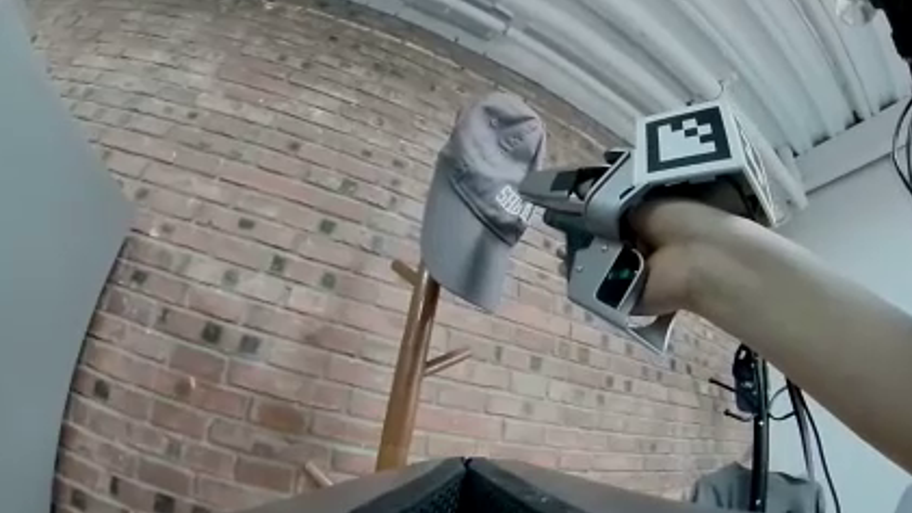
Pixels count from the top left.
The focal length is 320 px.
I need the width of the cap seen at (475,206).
105 mm
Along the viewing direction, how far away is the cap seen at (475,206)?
310 mm
